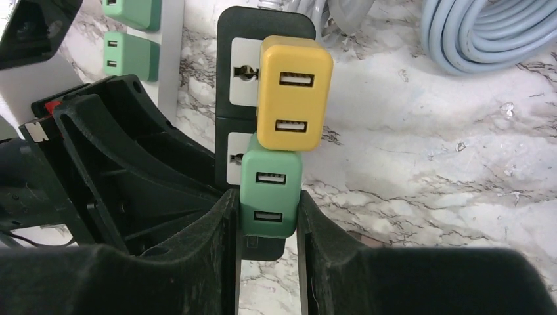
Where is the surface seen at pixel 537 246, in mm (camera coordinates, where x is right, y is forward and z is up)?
(214, 235, -73)

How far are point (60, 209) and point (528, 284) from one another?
0.603 ft

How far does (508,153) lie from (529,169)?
0.02 meters

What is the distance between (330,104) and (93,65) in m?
0.32

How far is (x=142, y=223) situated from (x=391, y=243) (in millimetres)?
222

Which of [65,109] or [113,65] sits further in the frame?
[113,65]

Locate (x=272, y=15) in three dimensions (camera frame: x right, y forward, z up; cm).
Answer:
(-0.4, 13.7, 7.0)

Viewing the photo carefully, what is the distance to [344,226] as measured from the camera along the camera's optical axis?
0.29 m

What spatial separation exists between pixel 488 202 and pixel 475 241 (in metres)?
0.04

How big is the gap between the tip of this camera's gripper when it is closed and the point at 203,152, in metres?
0.07

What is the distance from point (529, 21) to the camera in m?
0.19

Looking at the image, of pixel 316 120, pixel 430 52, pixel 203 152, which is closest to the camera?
pixel 316 120

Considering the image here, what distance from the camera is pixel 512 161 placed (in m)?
0.23

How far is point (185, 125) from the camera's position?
13.25 inches

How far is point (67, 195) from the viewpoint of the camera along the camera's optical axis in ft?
0.47

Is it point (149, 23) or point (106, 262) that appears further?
point (149, 23)

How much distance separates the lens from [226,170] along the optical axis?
0.17 metres

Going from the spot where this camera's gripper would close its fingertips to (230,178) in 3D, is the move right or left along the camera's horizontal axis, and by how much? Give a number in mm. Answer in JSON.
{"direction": "left", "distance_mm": 24}

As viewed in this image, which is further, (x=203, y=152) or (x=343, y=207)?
(x=343, y=207)

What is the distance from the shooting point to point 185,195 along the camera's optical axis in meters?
0.16

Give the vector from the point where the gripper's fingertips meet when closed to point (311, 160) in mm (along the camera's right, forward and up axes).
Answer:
(37, 142, 18)

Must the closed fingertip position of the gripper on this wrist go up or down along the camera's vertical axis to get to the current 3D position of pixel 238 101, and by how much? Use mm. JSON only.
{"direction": "up", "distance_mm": 50}

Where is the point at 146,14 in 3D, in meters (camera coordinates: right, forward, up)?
(-0.131, 0.276, 0.142)

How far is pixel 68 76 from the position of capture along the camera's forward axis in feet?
0.52

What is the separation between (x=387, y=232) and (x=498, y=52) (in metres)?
0.17

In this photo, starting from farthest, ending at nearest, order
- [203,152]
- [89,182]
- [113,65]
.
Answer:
1. [113,65]
2. [203,152]
3. [89,182]

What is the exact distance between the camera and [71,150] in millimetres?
131
